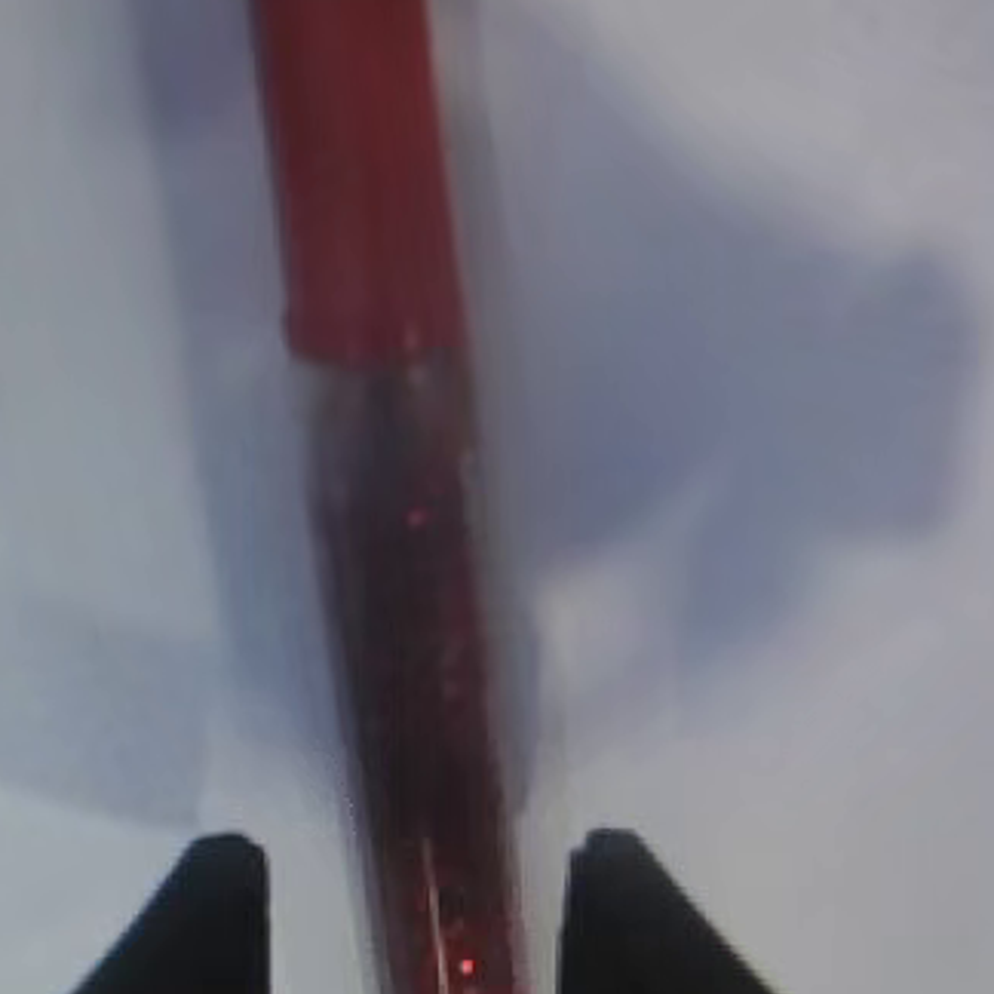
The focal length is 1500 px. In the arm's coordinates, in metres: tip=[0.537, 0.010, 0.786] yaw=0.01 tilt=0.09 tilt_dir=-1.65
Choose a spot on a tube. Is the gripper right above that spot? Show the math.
Tube: at (381, 559)
Where the gripper would land: (419, 827)
Error right in the image ≈ -0.004 m
Error up in the image ≈ 0.026 m
Image right, in the arm's axes = (cos(yaw), sin(yaw)) = (cos(0.01), sin(0.01)) = (1.000, 0.010)
Image up, in the arm's axes = (-sin(yaw), cos(yaw)) = (-0.010, 1.000)
Move = error right · image right + error up · image up = -0.004 · (1.000, 0.010) + 0.026 · (-0.010, 1.000) = (-0.004, 0.026) m
Goal = tip + move = (0.537, 0.010) + (-0.004, 0.026) = (0.533, 0.036) m
Distance to move = √((-0.004)² + 0.026²) = 0.026 m
Lined up (within 0.02 m)? 0.026 ≥ 0.02, so no
